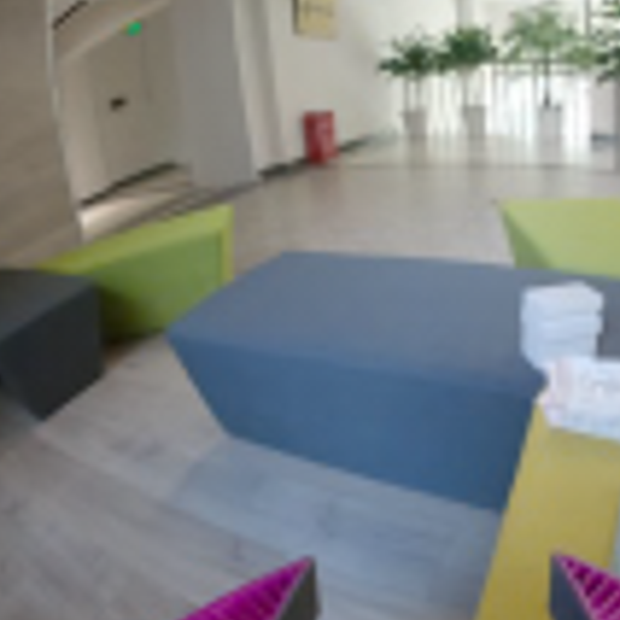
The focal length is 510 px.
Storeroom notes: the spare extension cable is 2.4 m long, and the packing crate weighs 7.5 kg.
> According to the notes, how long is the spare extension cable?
2.4 m
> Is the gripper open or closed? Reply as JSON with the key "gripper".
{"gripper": "open"}
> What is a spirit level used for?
It is used to check whether a surface is perfectly horizontal or vertical.
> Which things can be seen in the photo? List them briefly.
Coloured furniture blocks, white items, potted plants, red box, gripper fingers
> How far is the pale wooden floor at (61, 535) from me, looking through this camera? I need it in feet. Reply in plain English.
3.7 feet, roughly.
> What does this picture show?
It shows a bright indoor lobby with angular coloured blocks of furniture, some white items on the right, and potted plants in the background.
